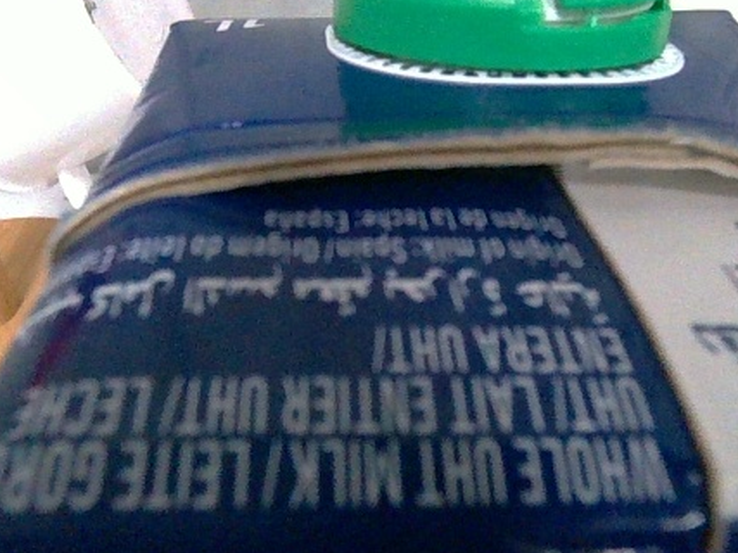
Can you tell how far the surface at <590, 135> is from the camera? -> 72 mm
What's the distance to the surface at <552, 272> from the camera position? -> 62 mm
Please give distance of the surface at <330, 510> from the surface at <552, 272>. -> 29 mm
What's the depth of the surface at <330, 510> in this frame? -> 47 mm
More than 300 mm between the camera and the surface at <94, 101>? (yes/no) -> No
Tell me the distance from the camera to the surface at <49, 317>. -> 58 mm
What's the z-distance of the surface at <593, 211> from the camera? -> 70 mm
